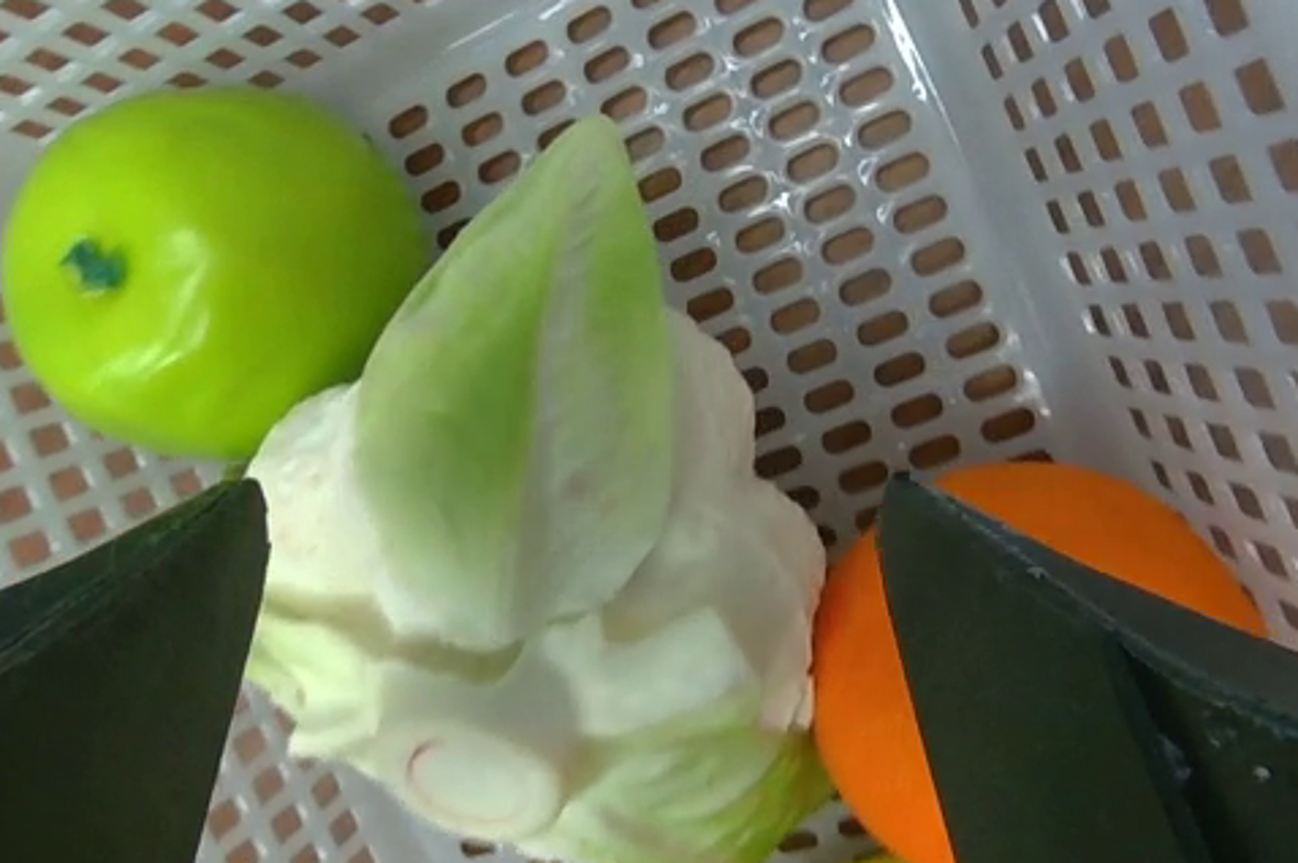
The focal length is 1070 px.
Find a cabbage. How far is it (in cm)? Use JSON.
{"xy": [506, 329], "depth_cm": 15.8}
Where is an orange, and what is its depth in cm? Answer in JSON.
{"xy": [881, 720], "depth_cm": 17.8}
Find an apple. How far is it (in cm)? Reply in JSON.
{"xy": [207, 261], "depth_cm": 18.6}
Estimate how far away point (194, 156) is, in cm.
19.0
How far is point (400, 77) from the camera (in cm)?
24.3
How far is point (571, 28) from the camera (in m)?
0.233
